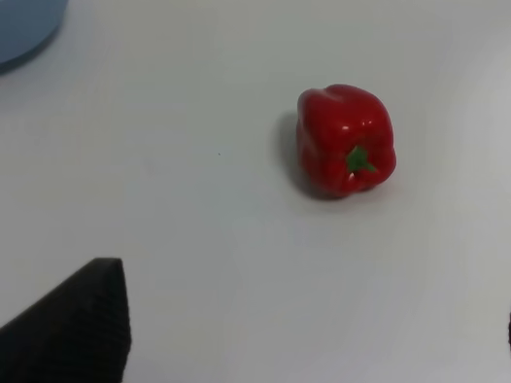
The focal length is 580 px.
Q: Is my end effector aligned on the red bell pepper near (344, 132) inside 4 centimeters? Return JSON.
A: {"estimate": false}
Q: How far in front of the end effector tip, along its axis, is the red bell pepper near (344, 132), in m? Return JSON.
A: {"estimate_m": 0.303}
